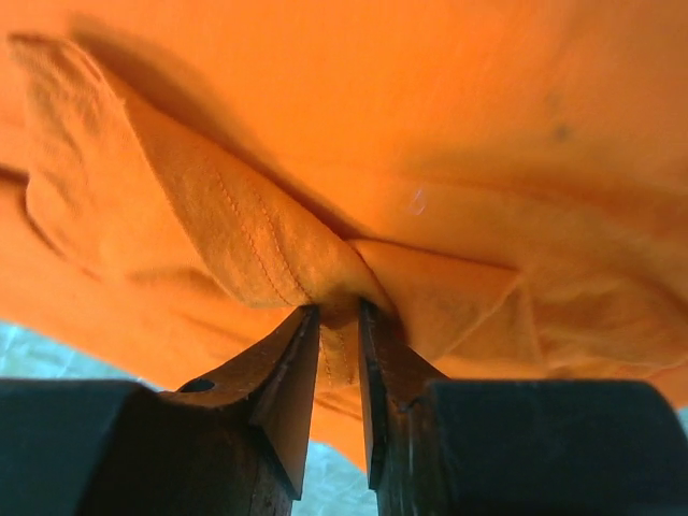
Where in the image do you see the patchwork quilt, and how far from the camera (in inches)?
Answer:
There isn't a patchwork quilt in this view.
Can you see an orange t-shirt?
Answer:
Yep.
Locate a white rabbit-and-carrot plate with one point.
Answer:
There isn't a white rabbit-and-carrot plate in this view.
